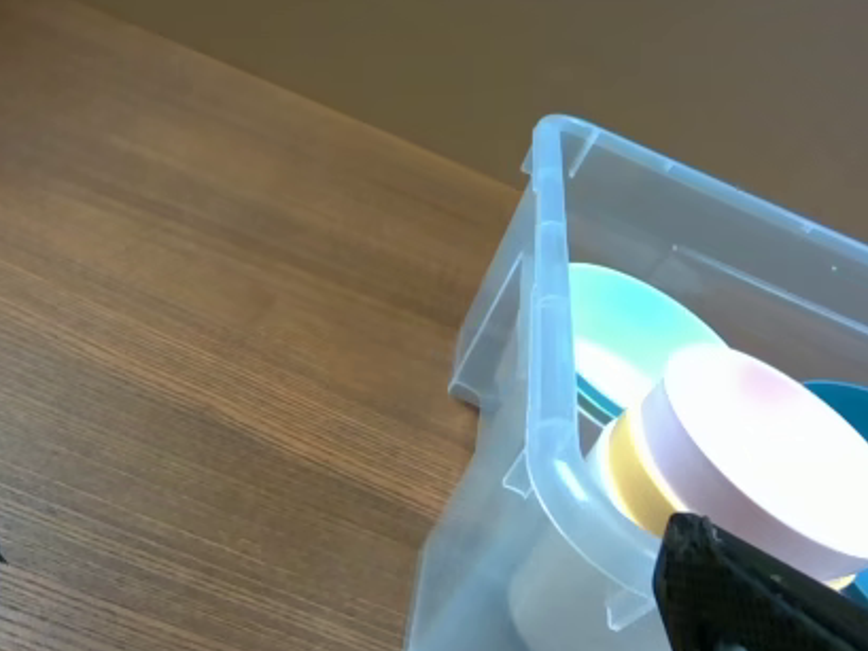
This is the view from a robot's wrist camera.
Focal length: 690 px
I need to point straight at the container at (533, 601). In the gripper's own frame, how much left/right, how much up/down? 53mm right / 75mm down
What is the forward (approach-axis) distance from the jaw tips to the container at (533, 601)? 55mm
